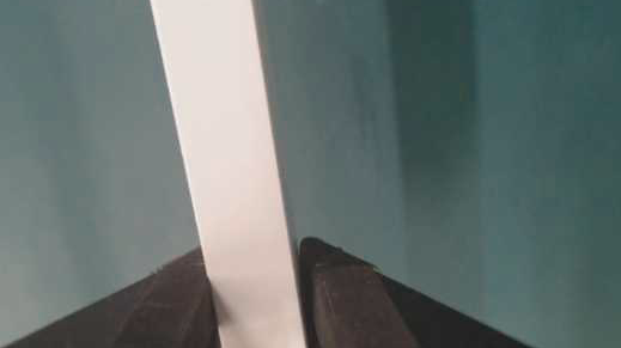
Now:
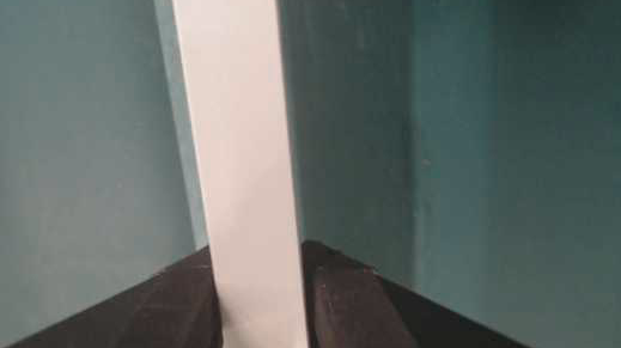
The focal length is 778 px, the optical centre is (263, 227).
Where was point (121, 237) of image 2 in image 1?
[147, 121]
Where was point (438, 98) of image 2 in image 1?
[365, 6]
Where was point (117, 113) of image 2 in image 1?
[143, 26]
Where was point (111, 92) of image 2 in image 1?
[138, 11]
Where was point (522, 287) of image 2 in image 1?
[438, 148]
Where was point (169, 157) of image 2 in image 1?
hidden
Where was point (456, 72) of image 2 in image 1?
out of view
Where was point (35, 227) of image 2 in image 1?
[86, 116]
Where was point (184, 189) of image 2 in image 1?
hidden
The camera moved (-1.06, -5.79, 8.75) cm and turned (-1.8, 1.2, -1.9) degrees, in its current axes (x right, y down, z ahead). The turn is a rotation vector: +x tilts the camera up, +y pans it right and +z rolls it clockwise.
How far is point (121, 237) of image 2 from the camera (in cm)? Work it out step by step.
In image 1: (147, 121)
Lens distortion: small
Corrected for the turn = (147, 121) rotated by (1.8, -1.2, 1.9) degrees = (134, 91)
Disparity in y = 91 - 237 = -146 px
Pixels from centre = 91 - 227 = -136 px
Depth = (focal length * move down - pixels from centre * move ahead) / disparity = (778 * (-5.79) - (-136) * 8.75) / (-146) = (-4504.62 - (-1190)) / (-146) = -3314.62 / (-146) = 22.7 cm
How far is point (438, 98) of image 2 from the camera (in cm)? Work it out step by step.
In image 1: (365, 6)
Lens distortion: small
Corrected for the turn = (365, 6) rotated by (1.8, -1.2, 1.9) degrees = (357, -17)
Disparity in y = -17 - 98 = -115 px
Pixels from centre = -17 - 227 = -244 px
Depth = (focal length * move down - pixels from centre * move ahead) / disparity = (778 * (-5.79) - (-244) * 8.75) / (-115) = (-4504.62 - (-2135)) / (-115) = -2369.62 / (-115) = 20.6 cm
